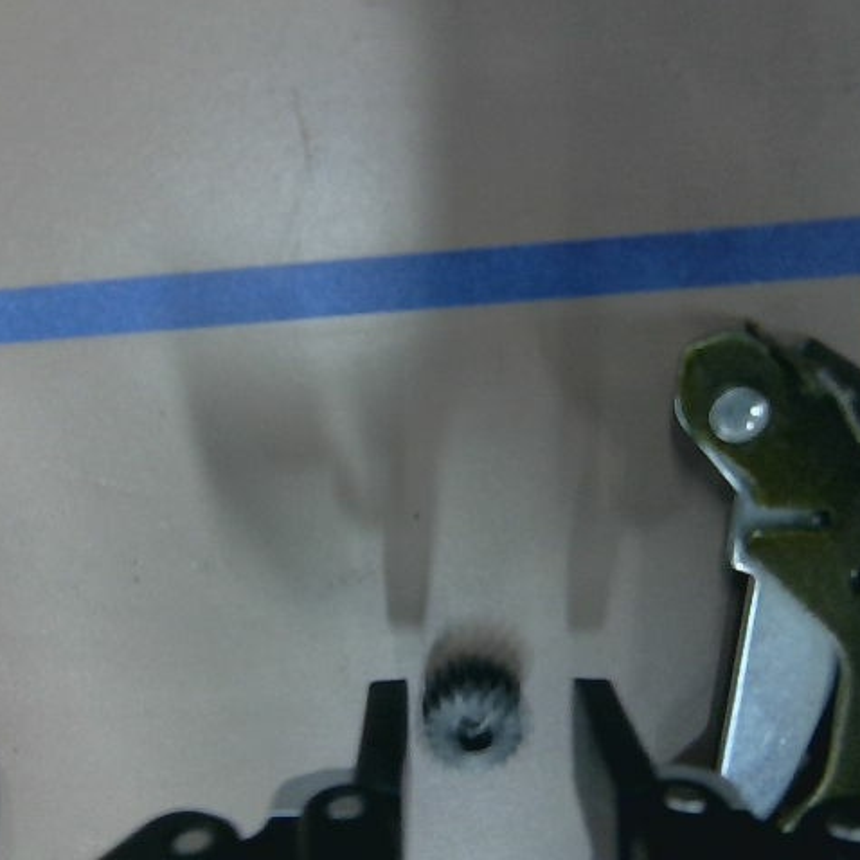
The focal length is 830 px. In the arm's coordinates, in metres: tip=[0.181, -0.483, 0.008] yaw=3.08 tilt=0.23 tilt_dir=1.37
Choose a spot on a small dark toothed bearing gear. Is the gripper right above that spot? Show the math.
Small dark toothed bearing gear: at (474, 724)
Where the gripper would land: (485, 680)
Offset right in the picture ≈ -0.003 m
Offset up in the picture ≈ -0.008 m
Picture right, in the arm's axes = (cos(yaw), sin(yaw)) = (cos(3.08), sin(3.08)) = (-0.998, 0.062)
Picture up, in the arm's axes = (-sin(yaw), cos(yaw)) = (-0.062, -0.998)
Move = offset right × picture right + offset up × picture up = -0.003 × (-0.998, 0.062) + (-0.008) × (-0.062, -0.998) = (0.003, 0.008) m
Target = tip + move = (0.181, -0.483) + (0.003, 0.008) = (0.184, -0.475) m
Length of the move = √(0.003² + 0.008²) = 0.009 m
Lined up (within 0.02 m)? 0.009 < 0.02, so yes
